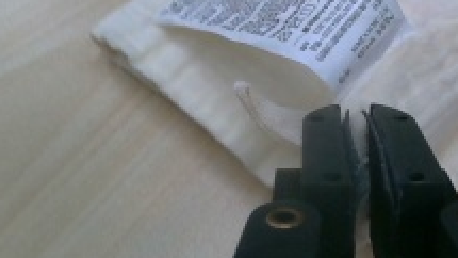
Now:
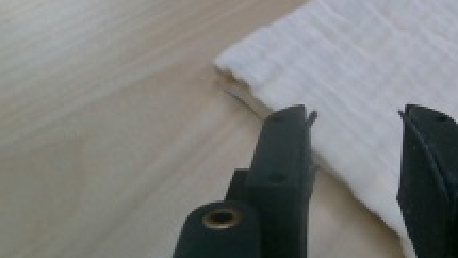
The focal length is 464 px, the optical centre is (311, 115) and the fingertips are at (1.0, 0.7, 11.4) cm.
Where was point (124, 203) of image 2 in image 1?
out of view
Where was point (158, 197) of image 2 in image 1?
[38, 204]
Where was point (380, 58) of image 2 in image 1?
[288, 9]
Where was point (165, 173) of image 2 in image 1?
[47, 174]
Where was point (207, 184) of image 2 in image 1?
[99, 182]
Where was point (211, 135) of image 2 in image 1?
[104, 121]
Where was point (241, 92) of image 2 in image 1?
[126, 65]
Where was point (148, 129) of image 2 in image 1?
[26, 122]
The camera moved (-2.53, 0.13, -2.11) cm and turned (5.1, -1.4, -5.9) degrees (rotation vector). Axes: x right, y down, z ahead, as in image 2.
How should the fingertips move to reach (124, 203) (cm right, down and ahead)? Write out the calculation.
Match in image 1: out of view, so can't triangulate
Depth ≈ 14.6 cm
Right of the camera = (x - centre x) × depth / focal length = (124 - 311) × 14.6 / 464 = -5.9 cm
Down from the camera = (y - centre y) × depth / focal length = (203 - 115) × 14.6 / 464 = 2.8 cm
From the fingertips = (right, down, depth) - fingertips = (-5.9, 2.8, 14.6) - (1.0, 0.7, 11.4) = (-6.9, 2.1, 3.2) cm
Would the fingertips close on that exact spot? no
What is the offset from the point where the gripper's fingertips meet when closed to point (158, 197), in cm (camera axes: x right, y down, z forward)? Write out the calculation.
Match in image 1: (38, 204)
Lens distortion: small
Without the rotation = (38, 204) rotated by (-5.1, 1.4, 5.9) degrees = (38, 218)
Parallax in x = 38 - 158 = -120 px
Pixels from centre = 38 - 311 = -273 px
Depth = (focal length × move right - pixels from centre × move ahead) / parallax = (464 × (-2.53) - (-273) × (-2.11)) / (-120) = (-1173.92 - 576.03) / (-120) = -1749.95 / (-120) = 14.6 cm
Right of the camera = (x - centre x) × depth / focal length = (158 - 311) × 14.6 / 464 = -4.8 cm
Down from the camera = (y - centre y) × depth / focal length = (197 - 115) × 14.6 / 464 = 2.6 cm
From the fingertips = (right, down, depth) - fingertips = (-4.8, 2.6, 14.6) - (1.0, 0.7, 11.4) = (-5.8, 1.9, 3.2) cm
Would the fingertips close on that exact spot? no
